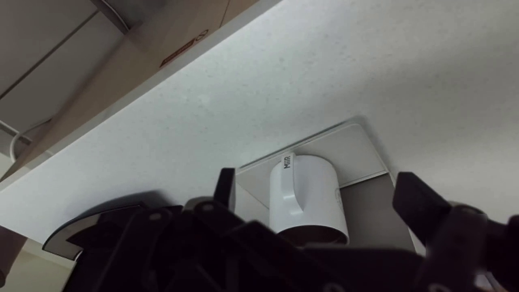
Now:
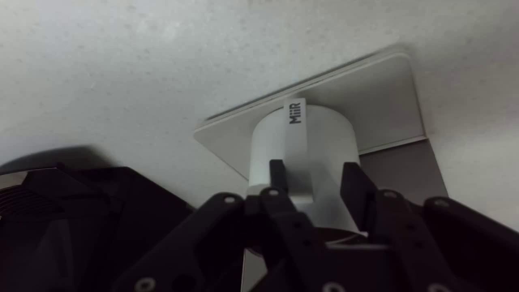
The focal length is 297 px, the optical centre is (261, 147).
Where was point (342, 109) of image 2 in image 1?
[327, 156]
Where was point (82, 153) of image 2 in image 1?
[150, 196]
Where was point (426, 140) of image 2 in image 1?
[388, 173]
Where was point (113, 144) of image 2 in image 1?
[173, 188]
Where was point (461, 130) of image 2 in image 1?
[414, 166]
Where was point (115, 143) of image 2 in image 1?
[175, 188]
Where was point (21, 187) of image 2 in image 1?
[108, 223]
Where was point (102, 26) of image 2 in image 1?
[181, 116]
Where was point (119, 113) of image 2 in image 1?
[181, 166]
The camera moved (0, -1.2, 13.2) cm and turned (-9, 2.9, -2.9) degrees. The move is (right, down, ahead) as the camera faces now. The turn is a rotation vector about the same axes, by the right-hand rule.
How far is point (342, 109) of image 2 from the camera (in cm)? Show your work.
In image 1: (327, 156)
Lens distortion: small
Without the rotation = (327, 156) rotated by (9, -2.9, 2.9) degrees = (312, 112)
Shift in x = 312 - 342 = -30 px
Pixels from centre = 312 - 261 = 51 px
Depth = (focal length * move right - pixels from centre * move ahead) / shift = (297 * 0 - 51 * 13.2) / (-30) = (0 - 673.2) / (-30) = -673.2 / (-30) = 22.4 cm
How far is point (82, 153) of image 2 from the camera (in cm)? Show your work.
In image 1: (150, 196)
Lens distortion: small
Without the rotation = (150, 196) rotated by (9, -2.9, 2.9) degrees = (133, 143)
Shift in x = 133 - 82 = 51 px
Pixels from centre = 133 - 261 = -128 px
Depth = (focal length * move right - pixels from centre * move ahead) / shift = (297 * 0 - (-128) * 13.2) / 51 = (0 - (-1689.6)) / 51 = 1689.6 / 51 = 33.1 cm
